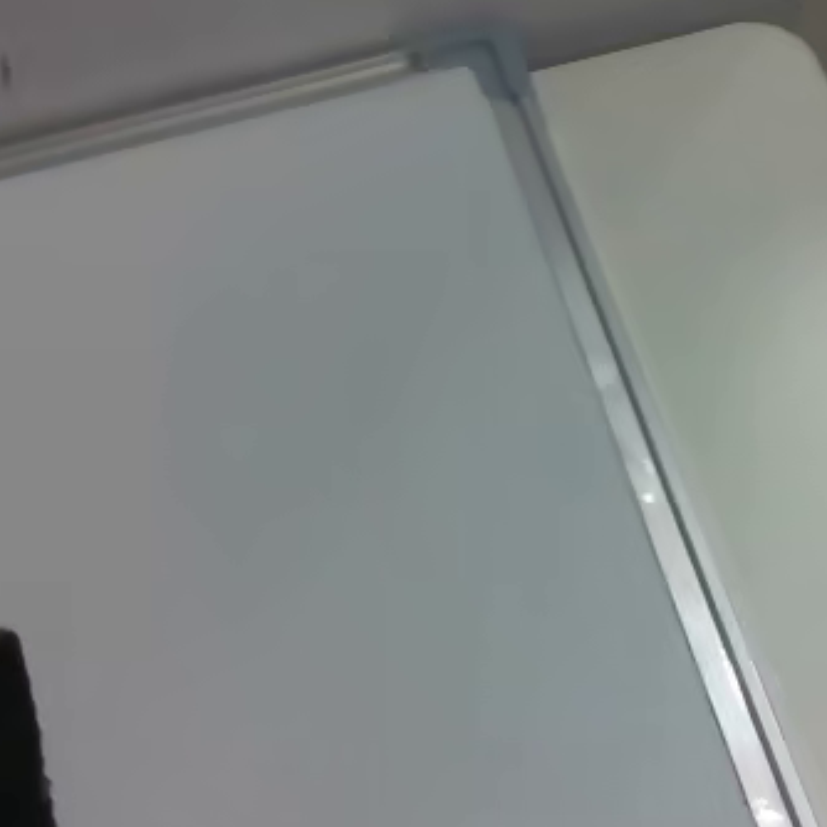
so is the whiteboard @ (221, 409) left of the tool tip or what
Yes
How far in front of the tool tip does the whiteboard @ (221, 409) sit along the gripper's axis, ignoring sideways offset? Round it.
About 16 inches
